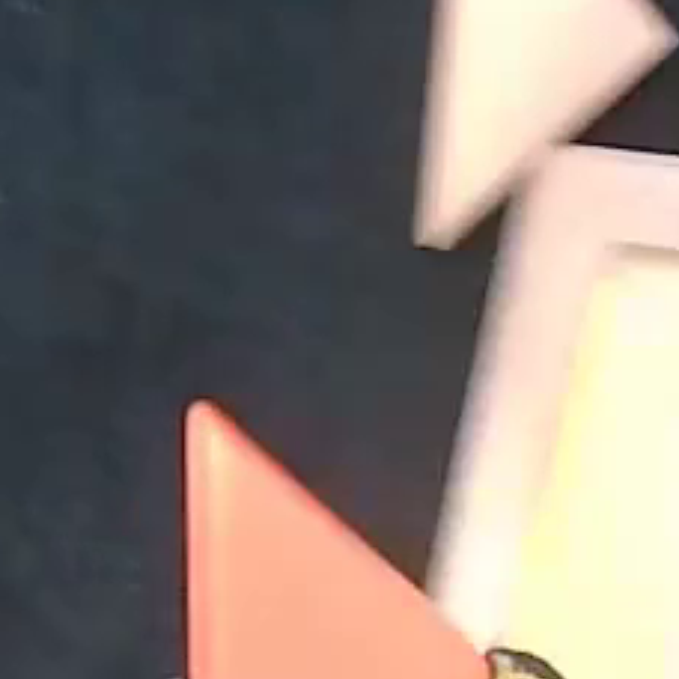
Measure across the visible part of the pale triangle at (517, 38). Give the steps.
Actual size ≈ 2.7 cm
Endpoints: (434, 31), (665, 53)
Size in the image = √((665 - 434)² + (53 - 31)²) = 232 px
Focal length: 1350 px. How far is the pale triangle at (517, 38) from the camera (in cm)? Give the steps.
Depth = focal length × actual size / size in the image = 1350 × 2.7 / 232 = 15.7 cm
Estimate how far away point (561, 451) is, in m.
0.175
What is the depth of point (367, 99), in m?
0.156
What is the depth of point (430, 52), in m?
0.154
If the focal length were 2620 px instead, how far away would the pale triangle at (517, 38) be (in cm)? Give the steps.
Depth = focal length × actual size / size in the image = 2620 × 2.7 / 232 = 30.5 cm
